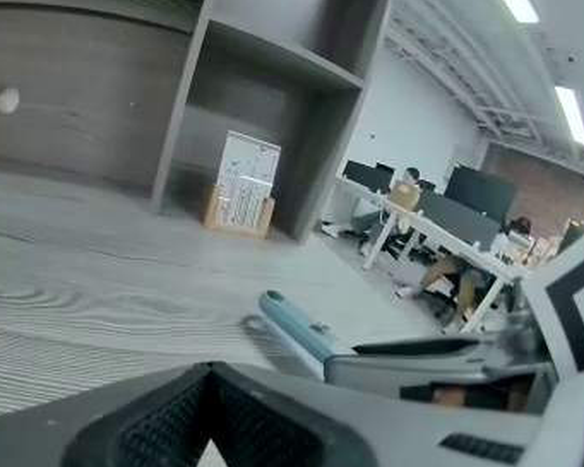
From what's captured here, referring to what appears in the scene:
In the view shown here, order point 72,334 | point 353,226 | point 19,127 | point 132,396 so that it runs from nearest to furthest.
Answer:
1. point 132,396
2. point 72,334
3. point 19,127
4. point 353,226

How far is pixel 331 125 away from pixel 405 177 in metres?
3.14

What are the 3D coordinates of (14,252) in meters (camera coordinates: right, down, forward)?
(-0.223, 0.015, 0.134)

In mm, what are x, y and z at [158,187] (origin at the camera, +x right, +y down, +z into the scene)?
(-171, -63, 306)

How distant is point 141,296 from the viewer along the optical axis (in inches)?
6.91

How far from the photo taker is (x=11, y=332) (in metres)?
0.09

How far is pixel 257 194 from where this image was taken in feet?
1.30

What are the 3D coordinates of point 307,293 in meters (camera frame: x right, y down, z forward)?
(0.019, 0.069, 0.308)

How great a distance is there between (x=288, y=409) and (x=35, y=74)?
0.53 metres

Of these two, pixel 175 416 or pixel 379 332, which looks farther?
pixel 379 332

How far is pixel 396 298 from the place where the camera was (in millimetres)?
2553

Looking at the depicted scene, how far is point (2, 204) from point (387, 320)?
491mm

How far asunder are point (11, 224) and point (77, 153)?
235 millimetres

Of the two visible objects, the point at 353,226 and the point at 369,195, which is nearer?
the point at 369,195

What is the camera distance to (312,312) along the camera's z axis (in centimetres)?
27.4

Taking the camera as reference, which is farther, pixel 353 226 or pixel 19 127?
pixel 353 226

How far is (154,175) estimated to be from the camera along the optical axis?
1.347ft

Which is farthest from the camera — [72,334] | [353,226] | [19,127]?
[353,226]

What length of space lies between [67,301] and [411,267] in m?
4.13

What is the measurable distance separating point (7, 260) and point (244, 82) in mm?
438

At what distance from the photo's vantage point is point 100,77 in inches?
11.93

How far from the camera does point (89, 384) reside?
97mm

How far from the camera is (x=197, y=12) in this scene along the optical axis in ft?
1.05
